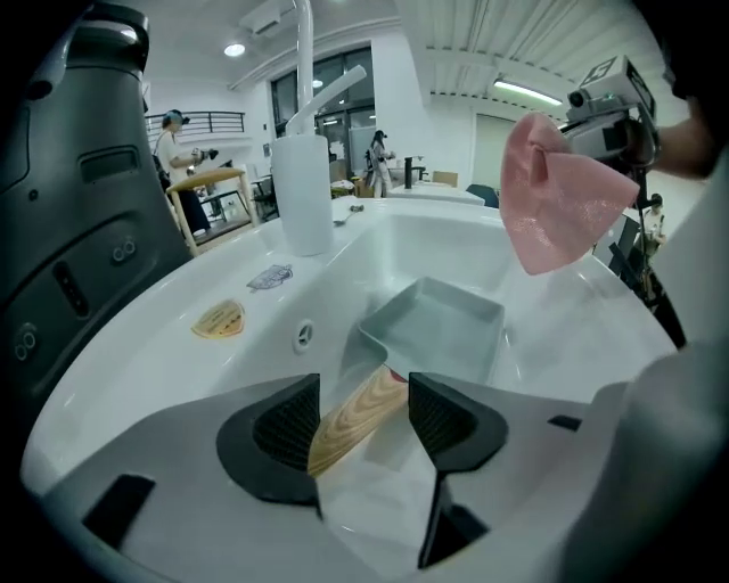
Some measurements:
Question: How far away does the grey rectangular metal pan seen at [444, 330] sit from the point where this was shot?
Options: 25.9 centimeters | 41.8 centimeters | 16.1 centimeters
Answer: 25.9 centimeters

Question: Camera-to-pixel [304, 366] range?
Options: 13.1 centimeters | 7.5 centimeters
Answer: 13.1 centimeters

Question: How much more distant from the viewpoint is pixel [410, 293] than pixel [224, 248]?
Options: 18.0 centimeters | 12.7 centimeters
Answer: 18.0 centimeters

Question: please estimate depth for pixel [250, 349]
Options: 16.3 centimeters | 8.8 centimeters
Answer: 8.8 centimeters

